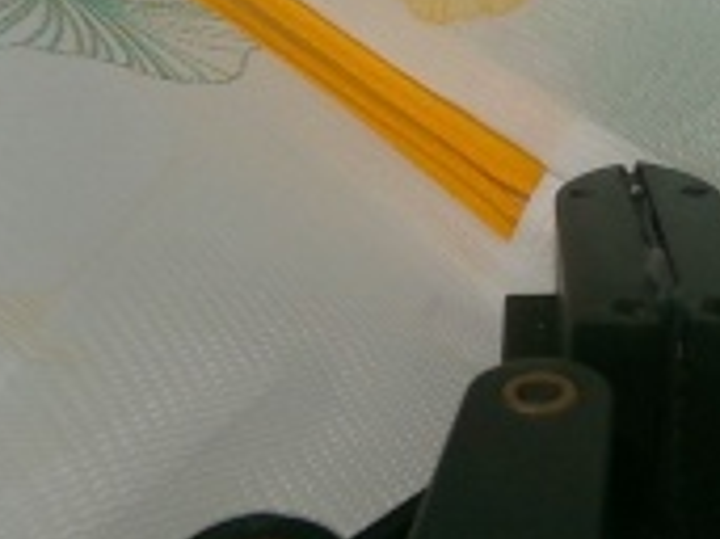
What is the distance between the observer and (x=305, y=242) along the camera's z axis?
123 millimetres

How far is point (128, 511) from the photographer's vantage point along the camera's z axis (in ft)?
0.406

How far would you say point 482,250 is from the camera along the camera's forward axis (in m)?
0.105

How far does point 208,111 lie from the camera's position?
0.495 ft

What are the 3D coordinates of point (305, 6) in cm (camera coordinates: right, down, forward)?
(-0.8, -4.1, 14.5)

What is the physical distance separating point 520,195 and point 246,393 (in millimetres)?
42

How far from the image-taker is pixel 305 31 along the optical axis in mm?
142

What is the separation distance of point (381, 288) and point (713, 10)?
5.1 centimetres

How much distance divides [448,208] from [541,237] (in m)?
0.015

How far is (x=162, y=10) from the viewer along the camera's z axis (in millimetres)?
171

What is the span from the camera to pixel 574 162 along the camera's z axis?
101mm

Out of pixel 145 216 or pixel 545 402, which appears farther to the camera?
pixel 145 216

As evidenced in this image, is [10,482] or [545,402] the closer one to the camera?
[545,402]

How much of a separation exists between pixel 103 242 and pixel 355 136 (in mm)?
47

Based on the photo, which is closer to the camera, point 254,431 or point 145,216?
point 254,431

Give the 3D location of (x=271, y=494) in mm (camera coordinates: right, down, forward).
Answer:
(-9, 26, 111)

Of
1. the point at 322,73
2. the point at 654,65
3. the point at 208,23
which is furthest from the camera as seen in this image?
the point at 208,23

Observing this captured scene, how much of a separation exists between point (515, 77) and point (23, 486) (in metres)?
0.085

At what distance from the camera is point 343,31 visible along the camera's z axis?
0.447 ft

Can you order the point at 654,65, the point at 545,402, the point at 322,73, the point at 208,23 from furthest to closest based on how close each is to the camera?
the point at 208,23 → the point at 322,73 → the point at 654,65 → the point at 545,402

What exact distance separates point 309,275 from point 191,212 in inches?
1.11

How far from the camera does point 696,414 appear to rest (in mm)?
69

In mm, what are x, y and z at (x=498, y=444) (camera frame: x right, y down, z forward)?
(10, 12, 62)
